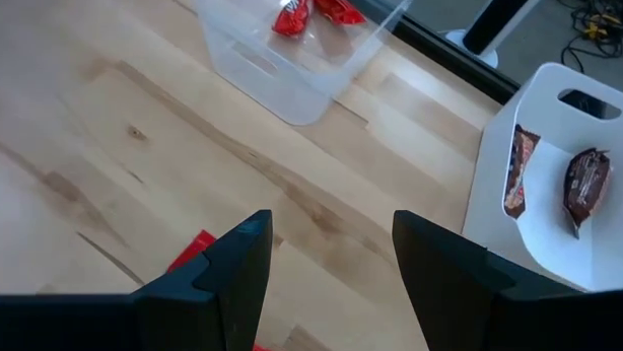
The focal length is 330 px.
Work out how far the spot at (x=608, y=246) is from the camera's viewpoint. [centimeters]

Close to 28.3 cm.

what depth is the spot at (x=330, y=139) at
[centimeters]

The depth is 30.7 cm.

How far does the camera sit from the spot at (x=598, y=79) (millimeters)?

1840 mm from the camera.

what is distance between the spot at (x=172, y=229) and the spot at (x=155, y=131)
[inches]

Somewhere around 3.5 in.

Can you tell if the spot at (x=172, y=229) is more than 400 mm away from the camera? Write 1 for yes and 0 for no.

0

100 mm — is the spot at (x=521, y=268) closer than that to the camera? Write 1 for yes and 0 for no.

1

